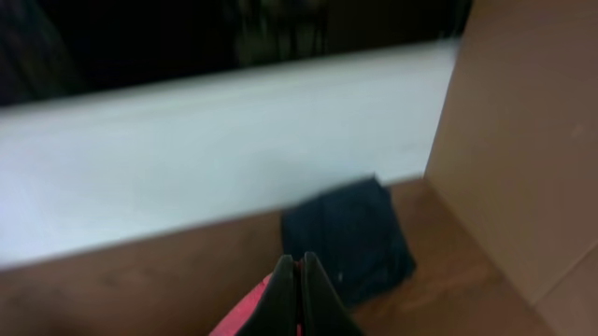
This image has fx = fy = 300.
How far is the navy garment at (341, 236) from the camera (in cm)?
66.6
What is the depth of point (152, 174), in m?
0.675
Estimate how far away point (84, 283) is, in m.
0.707
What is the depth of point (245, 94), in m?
0.608
